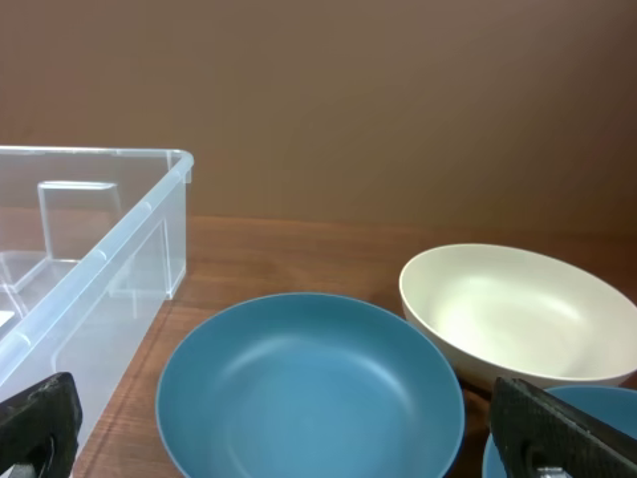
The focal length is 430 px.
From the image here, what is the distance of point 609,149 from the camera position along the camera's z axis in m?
0.570

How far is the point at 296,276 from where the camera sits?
0.476 m

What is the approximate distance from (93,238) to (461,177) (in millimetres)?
469

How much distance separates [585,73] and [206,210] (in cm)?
52.3

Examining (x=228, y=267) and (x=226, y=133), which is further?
(x=226, y=133)

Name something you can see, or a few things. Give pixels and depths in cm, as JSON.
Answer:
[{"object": "brown wall", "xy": [408, 92], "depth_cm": 54.5}]

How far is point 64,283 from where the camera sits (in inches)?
8.62

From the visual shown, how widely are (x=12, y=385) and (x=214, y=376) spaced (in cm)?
16.1

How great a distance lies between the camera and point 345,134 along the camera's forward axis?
0.574 meters

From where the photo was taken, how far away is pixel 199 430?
0.933 ft

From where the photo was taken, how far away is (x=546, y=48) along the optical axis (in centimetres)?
51.5

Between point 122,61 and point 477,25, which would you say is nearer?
point 477,25

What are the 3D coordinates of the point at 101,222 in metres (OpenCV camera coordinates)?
(-0.234, -0.018, 0.450)

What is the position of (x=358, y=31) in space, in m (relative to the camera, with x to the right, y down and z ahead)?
(0.048, -0.247, 0.512)

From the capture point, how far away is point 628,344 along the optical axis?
332 millimetres

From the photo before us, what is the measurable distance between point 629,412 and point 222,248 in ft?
1.352

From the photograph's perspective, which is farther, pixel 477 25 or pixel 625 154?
pixel 625 154

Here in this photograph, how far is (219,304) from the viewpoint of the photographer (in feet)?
1.393
